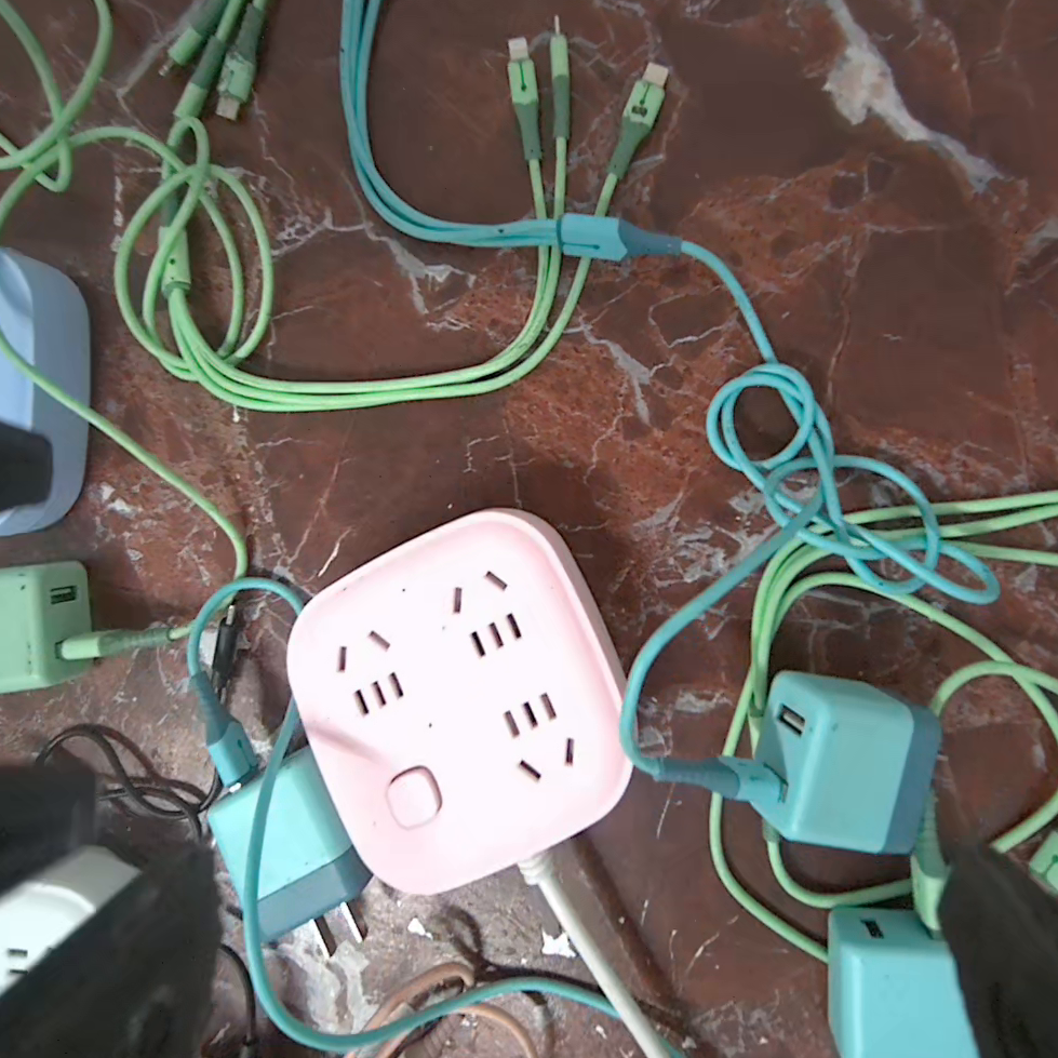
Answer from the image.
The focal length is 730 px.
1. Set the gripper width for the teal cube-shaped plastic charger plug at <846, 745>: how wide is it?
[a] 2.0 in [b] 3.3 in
a
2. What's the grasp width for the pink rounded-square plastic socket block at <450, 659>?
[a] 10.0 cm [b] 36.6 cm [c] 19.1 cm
a
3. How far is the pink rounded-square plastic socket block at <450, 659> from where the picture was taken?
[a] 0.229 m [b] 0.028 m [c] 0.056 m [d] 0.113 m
a
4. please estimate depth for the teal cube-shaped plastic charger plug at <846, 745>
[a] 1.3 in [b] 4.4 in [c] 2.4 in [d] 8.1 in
d
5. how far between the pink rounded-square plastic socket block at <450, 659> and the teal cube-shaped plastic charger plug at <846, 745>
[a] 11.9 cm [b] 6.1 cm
a
